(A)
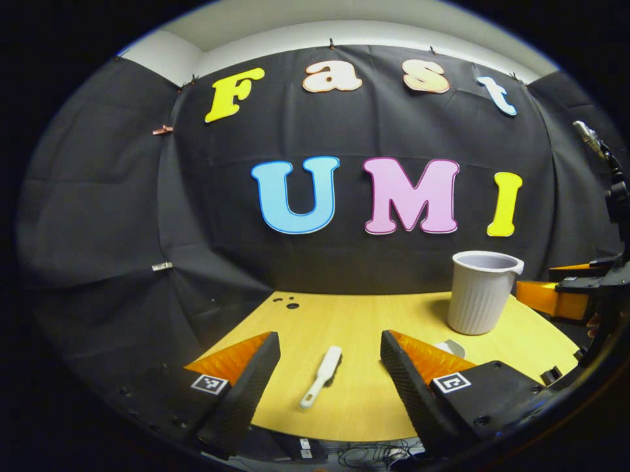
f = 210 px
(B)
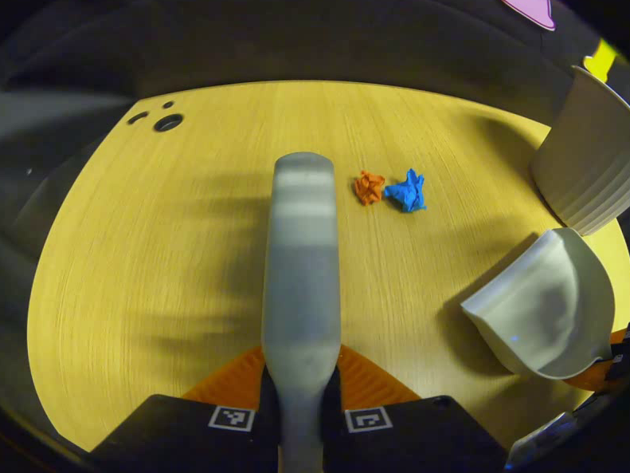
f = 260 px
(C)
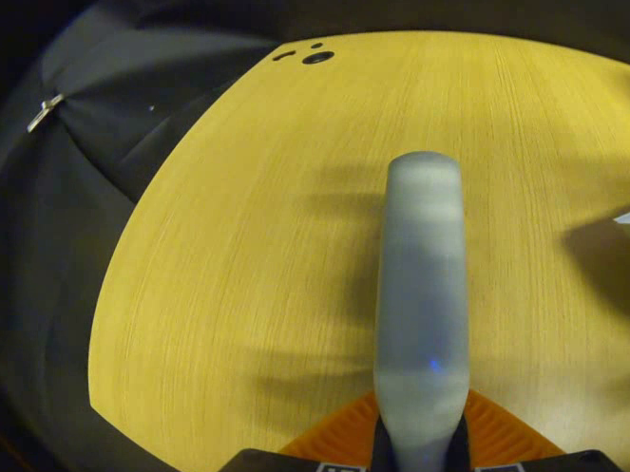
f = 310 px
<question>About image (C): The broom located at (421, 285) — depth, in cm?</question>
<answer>10.5</answer>
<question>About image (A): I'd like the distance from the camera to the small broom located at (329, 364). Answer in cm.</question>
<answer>40.7</answer>
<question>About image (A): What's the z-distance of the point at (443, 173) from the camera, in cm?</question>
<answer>60.1</answer>
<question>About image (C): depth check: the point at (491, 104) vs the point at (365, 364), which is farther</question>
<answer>point at (491, 104)</answer>
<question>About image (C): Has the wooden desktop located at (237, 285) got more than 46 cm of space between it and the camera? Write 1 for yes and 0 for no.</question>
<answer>0</answer>
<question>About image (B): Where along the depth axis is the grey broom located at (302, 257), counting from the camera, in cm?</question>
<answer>11.7</answer>
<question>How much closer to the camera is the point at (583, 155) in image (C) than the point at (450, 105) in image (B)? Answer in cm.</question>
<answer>17.9</answer>
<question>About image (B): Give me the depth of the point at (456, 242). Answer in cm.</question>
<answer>23.5</answer>
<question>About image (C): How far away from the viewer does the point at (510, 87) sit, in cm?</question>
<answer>26.5</answer>
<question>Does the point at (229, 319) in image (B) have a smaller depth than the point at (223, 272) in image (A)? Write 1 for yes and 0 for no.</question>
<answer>1</answer>
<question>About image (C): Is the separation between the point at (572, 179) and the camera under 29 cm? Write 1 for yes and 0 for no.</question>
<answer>1</answer>
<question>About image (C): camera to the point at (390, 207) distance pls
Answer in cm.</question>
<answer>12.9</answer>
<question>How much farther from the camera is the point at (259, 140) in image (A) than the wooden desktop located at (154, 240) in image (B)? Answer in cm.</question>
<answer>47.1</answer>
